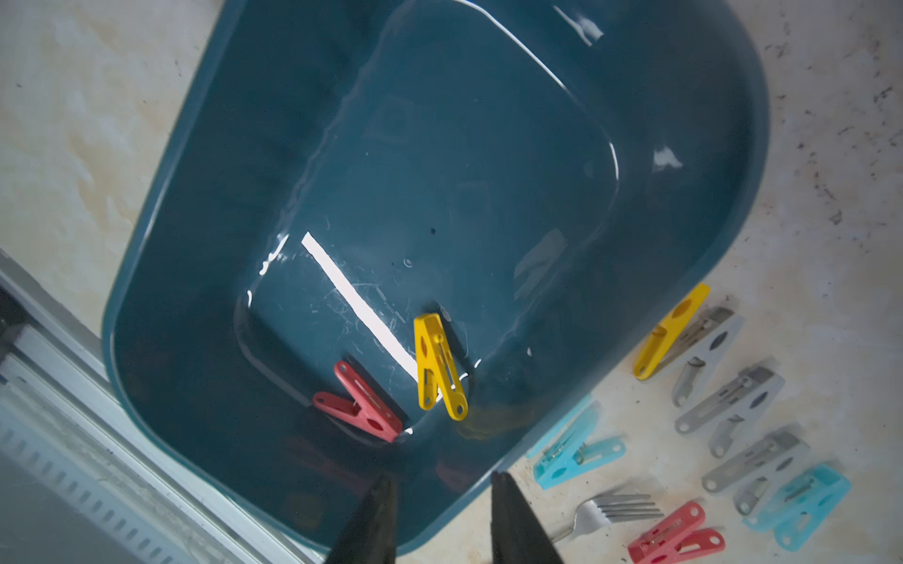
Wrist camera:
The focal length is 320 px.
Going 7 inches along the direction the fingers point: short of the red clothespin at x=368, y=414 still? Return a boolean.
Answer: false
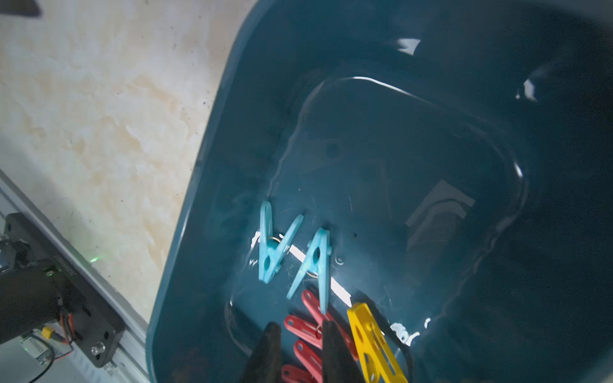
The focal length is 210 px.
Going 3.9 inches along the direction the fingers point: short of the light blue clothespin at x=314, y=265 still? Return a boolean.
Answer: false
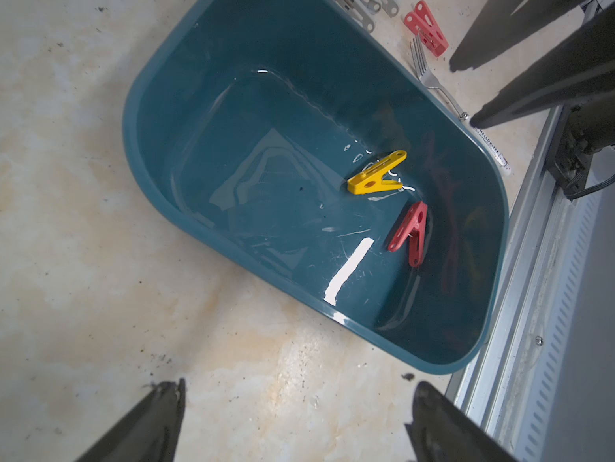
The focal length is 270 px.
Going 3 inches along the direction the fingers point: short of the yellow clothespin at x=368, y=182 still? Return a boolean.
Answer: true
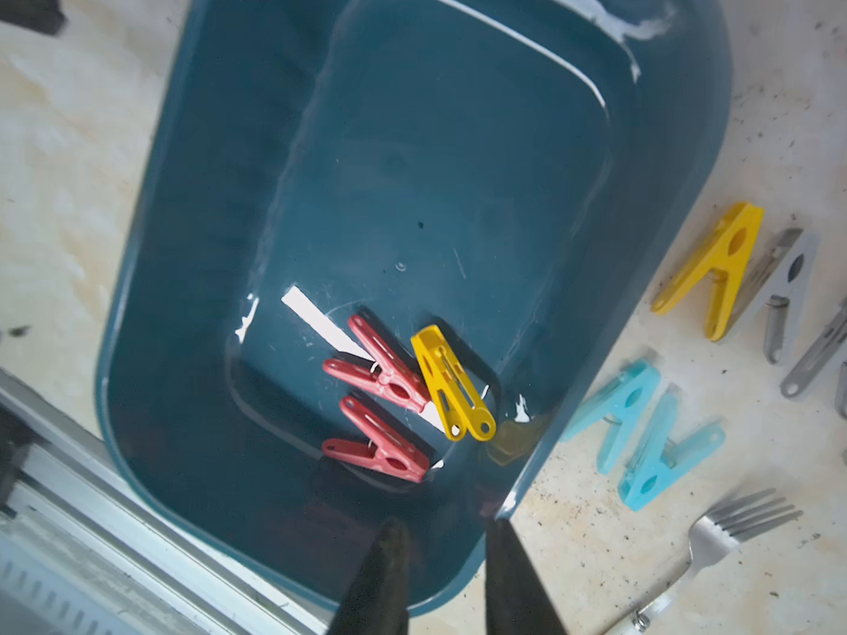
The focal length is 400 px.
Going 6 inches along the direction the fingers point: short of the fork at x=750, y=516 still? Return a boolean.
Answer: false
